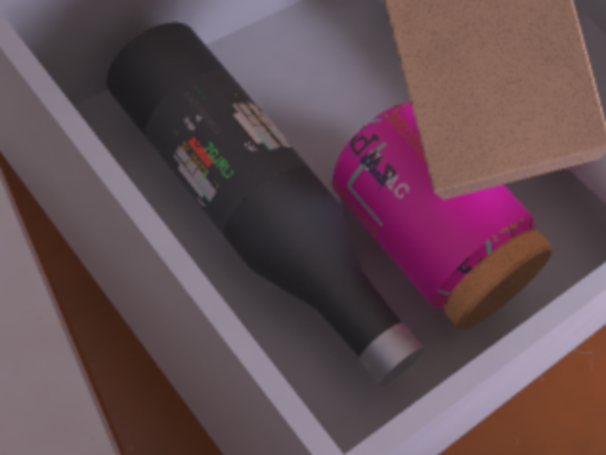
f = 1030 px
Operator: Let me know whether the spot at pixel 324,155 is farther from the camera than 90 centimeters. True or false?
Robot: false
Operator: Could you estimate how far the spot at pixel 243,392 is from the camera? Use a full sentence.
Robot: The camera is separated from the spot at pixel 243,392 by 44.7 centimeters.
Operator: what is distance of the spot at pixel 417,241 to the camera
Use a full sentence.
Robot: The spot at pixel 417,241 appears at a camera distance of 54.1 centimeters.
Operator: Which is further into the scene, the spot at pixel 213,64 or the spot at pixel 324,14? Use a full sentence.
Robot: In terms of distance to the camera, between the spot at pixel 213,64 and the spot at pixel 324,14 the larger belongs to the spot at pixel 324,14.
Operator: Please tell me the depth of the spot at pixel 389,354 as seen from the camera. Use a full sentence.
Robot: The distance between the lens and the spot at pixel 389,354 is 51.8 centimeters.
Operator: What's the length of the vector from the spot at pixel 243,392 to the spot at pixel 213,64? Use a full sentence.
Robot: Measured point to point, the spot at pixel 243,392 and the spot at pixel 213,64 are 21.3 centimeters apart.
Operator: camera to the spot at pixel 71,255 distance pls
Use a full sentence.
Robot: Relative to the camera, the spot at pixel 71,255 sits at a depth of 57.7 centimeters.
